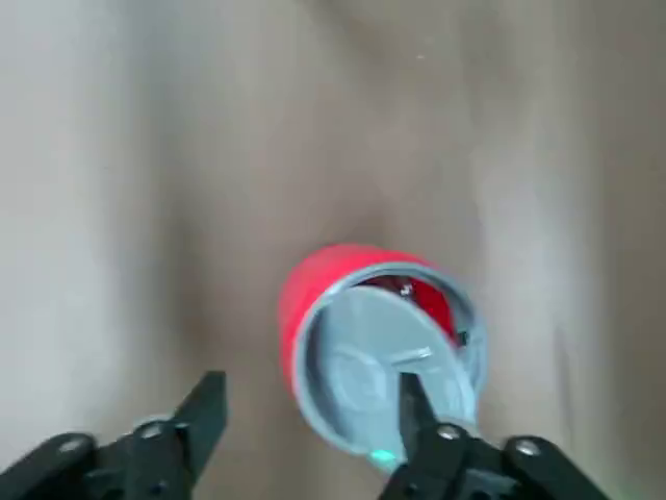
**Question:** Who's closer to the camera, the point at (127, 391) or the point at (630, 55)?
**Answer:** the point at (127, 391)

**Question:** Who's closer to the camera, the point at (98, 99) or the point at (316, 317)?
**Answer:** the point at (316, 317)

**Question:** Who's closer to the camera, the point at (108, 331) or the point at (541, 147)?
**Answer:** the point at (108, 331)

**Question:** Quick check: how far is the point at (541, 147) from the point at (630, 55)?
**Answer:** approximately 195 millimetres

